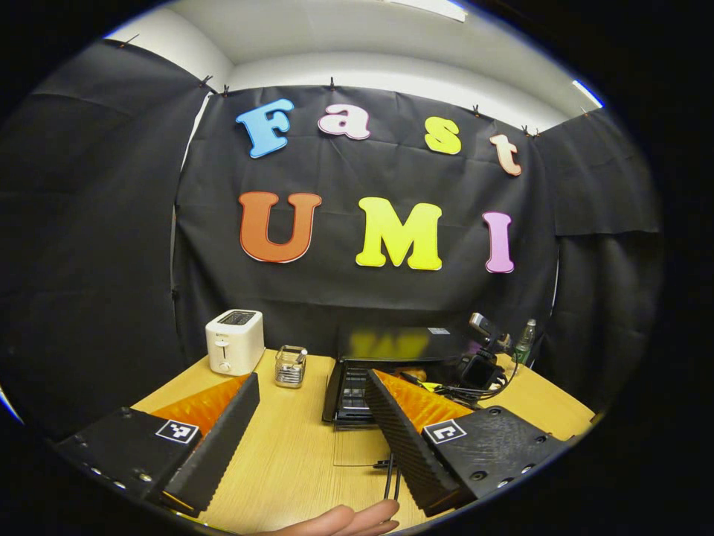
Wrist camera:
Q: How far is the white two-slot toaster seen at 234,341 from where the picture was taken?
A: 482 mm or so.
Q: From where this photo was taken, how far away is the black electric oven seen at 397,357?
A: Depth: 377 mm.
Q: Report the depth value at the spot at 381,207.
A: 861 mm from the camera.
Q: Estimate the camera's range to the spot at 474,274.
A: About 882 mm from the camera.
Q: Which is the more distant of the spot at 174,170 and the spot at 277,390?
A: The spot at 174,170 is further.
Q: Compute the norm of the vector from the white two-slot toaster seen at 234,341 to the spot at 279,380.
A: I get 156 mm.
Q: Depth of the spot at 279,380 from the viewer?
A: 503 mm, roughly.
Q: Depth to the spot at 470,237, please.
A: Estimated at 893 mm.
